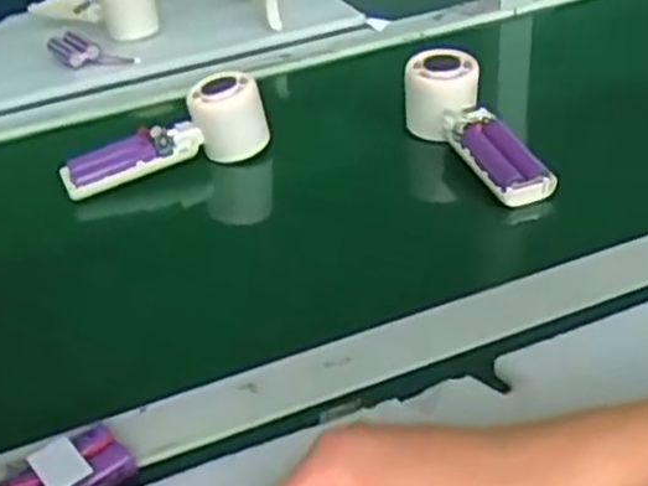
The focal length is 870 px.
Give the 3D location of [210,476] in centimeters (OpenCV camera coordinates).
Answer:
(-5.3, 10.8, 40.1)

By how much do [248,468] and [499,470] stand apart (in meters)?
0.15

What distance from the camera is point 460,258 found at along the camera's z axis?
737 millimetres

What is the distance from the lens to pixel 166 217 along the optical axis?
2.277ft

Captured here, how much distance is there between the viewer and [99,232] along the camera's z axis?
0.67 metres

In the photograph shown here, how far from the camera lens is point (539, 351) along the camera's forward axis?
457 mm

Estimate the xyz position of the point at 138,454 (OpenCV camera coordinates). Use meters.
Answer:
(-0.093, 0.106, 0.435)

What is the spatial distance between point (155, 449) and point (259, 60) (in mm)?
515

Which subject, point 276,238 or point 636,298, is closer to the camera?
point 636,298

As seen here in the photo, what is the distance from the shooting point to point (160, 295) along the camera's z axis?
2.329ft

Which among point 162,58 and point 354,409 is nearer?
point 354,409

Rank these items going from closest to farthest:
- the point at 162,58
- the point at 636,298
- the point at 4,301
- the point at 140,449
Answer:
the point at 140,449, the point at 636,298, the point at 4,301, the point at 162,58

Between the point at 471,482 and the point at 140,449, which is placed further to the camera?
the point at 140,449

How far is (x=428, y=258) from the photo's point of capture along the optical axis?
73.8cm

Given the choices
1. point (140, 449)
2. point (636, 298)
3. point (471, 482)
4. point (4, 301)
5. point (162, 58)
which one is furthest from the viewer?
point (162, 58)

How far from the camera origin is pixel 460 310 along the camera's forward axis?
19.99 inches

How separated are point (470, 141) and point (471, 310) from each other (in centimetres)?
17.1

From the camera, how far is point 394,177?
703mm

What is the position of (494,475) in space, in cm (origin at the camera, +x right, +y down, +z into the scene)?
(5.6, 7.6, 28.8)

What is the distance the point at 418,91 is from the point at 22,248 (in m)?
0.33

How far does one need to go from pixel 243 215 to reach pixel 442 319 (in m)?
0.26

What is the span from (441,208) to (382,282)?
8.4 cm

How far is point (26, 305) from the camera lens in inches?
26.47
